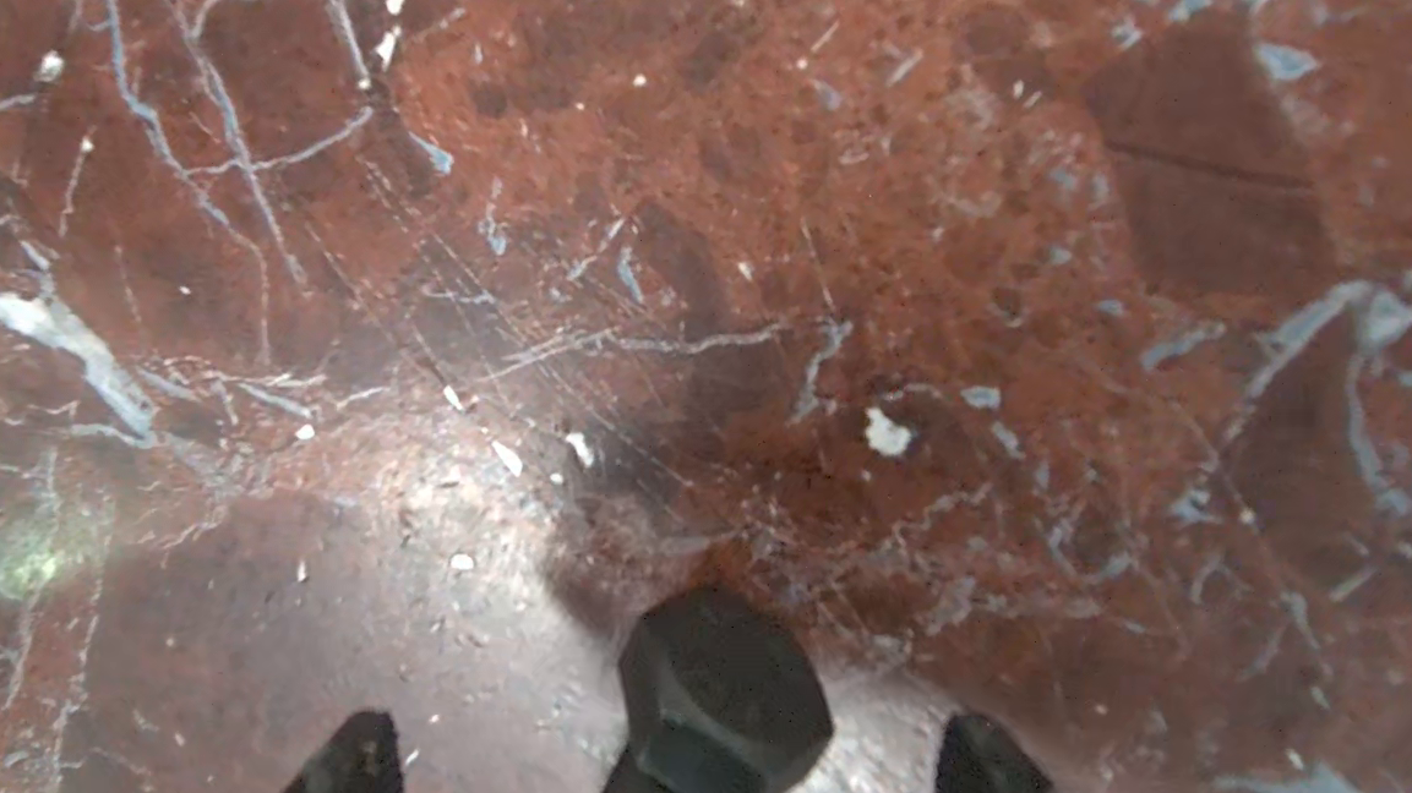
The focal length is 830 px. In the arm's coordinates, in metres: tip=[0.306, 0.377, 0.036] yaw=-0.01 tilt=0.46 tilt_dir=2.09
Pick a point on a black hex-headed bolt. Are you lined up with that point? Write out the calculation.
Black hex-headed bolt: pixel (709, 754)
Spot straight below the gripper: (651, 754)
Gap right in the image ≈ 0.006 m
Gap up in the image ≈ 0.001 m
Image right, in the arm's axes = (cos(yaw), sin(yaw)) = (cos(-0.01), sin(-0.01)) = (1.000, -0.010)
Image up, in the arm's axes = (-sin(yaw), cos(yaw)) = (0.010, 1.000)
Move = gap right · image right + gap up · image up = 0.006 · (1.000, -0.010) + 0.001 · (0.010, 1.000) = (0.006, 0.001) m
Target = tip + move = (0.306, 0.377) + (0.006, 0.001) = (0.312, 0.378) m
Length of the move = √(0.006² + 0.001²) = 0.006 m
Lined up (within 0.02 m)? 0.006 < 0.02, so yes
